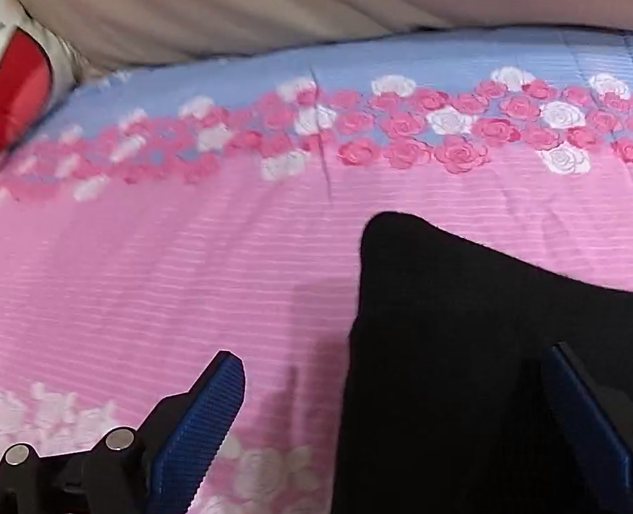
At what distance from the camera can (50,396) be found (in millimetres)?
206

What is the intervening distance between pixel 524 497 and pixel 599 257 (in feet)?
0.46

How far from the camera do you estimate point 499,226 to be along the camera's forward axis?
8.26 inches

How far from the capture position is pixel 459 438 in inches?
4.68

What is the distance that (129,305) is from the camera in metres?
0.24

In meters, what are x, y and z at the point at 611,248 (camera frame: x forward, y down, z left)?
(0.181, -0.003, -0.157)

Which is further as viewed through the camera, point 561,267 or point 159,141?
point 159,141

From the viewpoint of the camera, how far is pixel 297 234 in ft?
0.79

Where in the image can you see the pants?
(482, 337)

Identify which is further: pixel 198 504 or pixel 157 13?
pixel 157 13

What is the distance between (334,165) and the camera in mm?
272

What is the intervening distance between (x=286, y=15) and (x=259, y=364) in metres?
0.34

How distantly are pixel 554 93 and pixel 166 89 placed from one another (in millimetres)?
402

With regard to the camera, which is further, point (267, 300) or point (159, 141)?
point (159, 141)

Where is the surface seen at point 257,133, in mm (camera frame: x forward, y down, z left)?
(321, -98, 50)

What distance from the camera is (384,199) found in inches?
9.54

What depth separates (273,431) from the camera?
6.68 inches

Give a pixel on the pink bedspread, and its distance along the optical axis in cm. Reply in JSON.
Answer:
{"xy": [190, 271], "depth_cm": 24.3}

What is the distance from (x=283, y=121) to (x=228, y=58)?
185mm
